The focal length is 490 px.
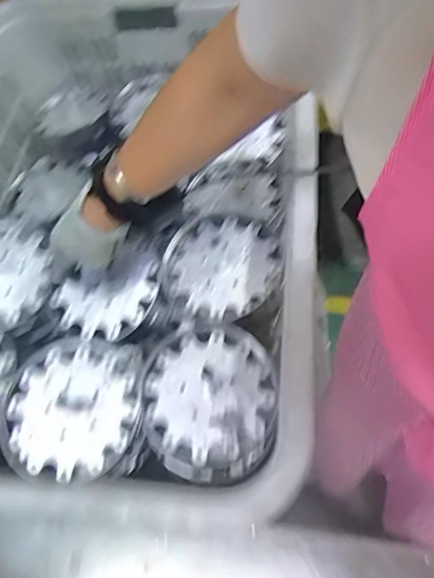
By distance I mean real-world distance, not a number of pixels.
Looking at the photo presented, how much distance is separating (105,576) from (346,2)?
1.965 feet

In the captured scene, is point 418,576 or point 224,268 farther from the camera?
point 224,268

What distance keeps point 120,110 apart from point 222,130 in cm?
62.7

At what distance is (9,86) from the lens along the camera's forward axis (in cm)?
97.1

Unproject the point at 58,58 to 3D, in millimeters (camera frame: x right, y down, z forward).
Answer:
(-337, -492, 1026)

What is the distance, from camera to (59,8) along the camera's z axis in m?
0.985

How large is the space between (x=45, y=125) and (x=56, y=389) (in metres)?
0.651

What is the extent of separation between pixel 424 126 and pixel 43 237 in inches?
26.53

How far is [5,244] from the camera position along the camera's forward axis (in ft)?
2.462

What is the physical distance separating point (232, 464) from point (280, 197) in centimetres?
43.6

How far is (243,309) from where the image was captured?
62.5 cm

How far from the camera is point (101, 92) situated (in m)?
1.047

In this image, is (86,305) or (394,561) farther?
(86,305)

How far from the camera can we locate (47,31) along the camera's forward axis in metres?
0.991

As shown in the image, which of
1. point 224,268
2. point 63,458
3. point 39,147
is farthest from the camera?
point 39,147

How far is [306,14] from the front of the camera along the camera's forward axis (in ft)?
0.841

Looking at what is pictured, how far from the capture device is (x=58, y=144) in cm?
94.7

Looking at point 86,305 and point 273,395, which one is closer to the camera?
point 273,395

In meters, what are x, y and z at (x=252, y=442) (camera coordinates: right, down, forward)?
(0.040, 0.170, 0.553)

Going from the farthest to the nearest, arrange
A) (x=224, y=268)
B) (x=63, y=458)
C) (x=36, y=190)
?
(x=36, y=190)
(x=224, y=268)
(x=63, y=458)

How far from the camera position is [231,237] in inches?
26.87

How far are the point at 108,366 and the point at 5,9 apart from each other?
2.516 feet

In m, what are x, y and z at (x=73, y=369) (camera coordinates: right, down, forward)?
(-0.183, 0.102, 0.634)
